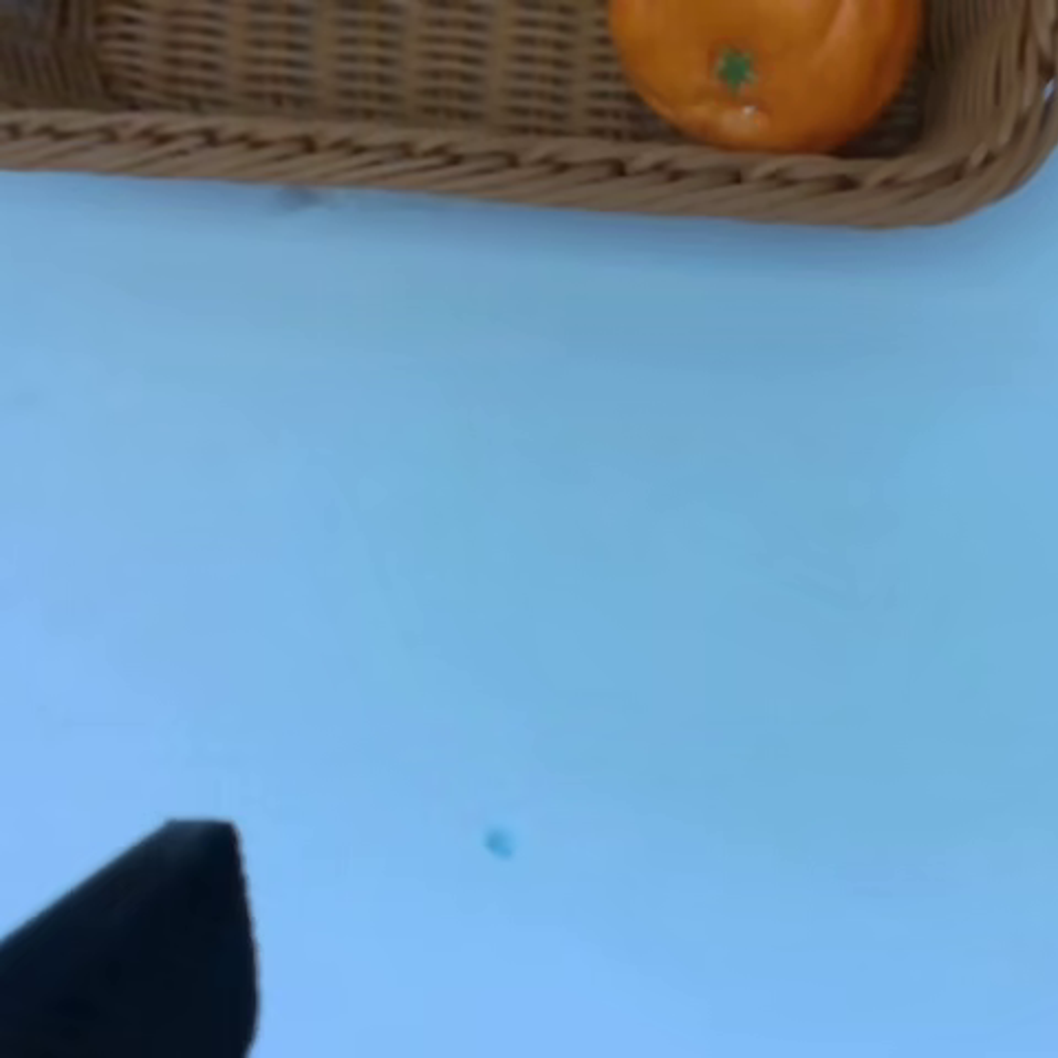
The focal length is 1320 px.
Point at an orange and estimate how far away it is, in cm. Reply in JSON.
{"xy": [759, 54], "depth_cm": 33.3}
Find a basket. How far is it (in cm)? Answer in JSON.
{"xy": [552, 177], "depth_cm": 33.4}
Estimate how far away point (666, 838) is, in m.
0.364
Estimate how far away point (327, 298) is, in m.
0.390
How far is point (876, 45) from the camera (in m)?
0.336
